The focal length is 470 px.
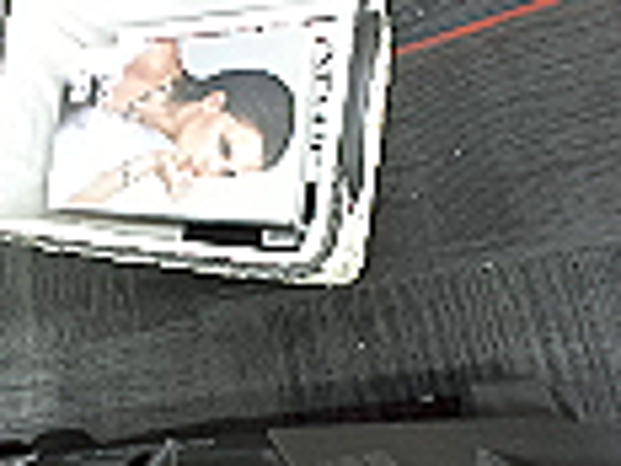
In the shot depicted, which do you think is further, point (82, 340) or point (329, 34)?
point (82, 340)

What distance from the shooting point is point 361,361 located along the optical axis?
50.1 centimetres

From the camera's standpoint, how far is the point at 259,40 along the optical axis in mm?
420

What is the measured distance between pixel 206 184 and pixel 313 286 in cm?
17.9

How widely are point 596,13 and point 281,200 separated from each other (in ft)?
1.202

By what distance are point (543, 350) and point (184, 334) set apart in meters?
0.377

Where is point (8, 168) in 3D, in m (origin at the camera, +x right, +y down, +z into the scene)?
(-0.323, -0.069, 0.461)

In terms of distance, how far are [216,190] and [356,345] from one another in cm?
22.5

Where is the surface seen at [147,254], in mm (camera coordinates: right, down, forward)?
(-148, 19, 407)

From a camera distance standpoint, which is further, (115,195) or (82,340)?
(82,340)

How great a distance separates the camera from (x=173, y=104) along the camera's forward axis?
433 millimetres

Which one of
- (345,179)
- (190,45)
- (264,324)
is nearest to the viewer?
(345,179)

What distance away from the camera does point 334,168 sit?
0.355m

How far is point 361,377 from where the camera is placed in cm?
49.8

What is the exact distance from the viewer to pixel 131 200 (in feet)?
1.425

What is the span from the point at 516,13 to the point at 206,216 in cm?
38.2

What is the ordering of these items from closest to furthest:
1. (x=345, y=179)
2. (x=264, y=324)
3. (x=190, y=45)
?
(x=345, y=179) → (x=190, y=45) → (x=264, y=324)

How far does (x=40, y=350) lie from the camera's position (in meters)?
0.598

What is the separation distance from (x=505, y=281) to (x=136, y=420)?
44.8cm

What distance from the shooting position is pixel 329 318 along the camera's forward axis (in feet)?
1.688

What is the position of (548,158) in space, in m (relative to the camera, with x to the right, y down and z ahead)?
(0.227, -0.072, 0.489)

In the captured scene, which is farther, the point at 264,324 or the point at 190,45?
the point at 264,324

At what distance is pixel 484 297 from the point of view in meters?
0.483
